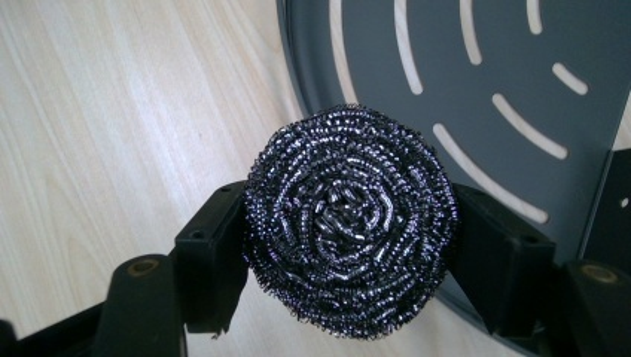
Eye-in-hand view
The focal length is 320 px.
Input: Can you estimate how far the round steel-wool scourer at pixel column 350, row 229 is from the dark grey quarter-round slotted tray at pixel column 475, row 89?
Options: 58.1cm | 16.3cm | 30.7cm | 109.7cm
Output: 16.3cm
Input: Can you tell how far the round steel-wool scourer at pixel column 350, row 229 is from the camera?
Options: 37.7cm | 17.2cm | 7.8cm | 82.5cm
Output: 7.8cm
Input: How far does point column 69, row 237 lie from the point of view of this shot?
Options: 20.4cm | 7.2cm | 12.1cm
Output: 20.4cm
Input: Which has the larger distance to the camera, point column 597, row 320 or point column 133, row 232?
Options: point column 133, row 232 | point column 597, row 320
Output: point column 133, row 232
